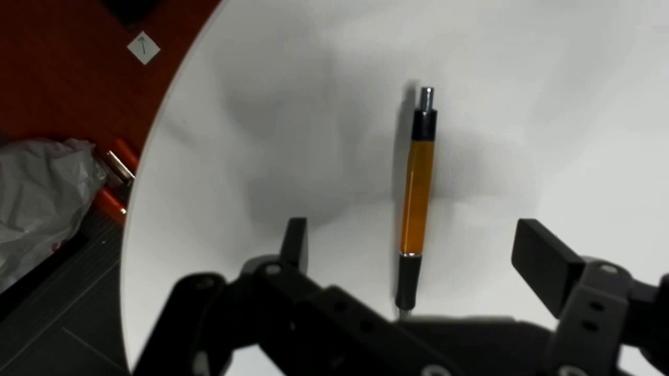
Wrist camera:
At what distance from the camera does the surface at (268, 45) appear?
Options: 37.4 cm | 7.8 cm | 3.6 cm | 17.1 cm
17.1 cm
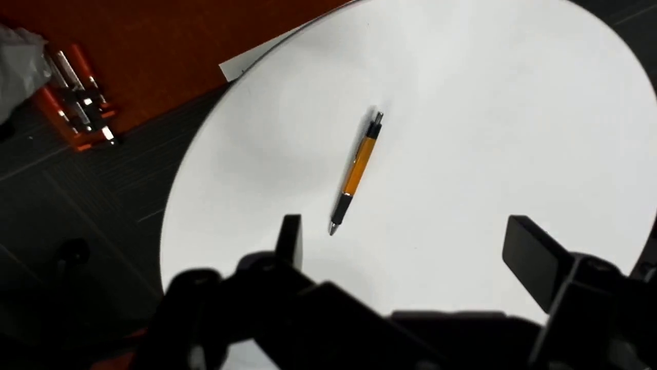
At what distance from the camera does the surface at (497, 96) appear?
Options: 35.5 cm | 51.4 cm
35.5 cm
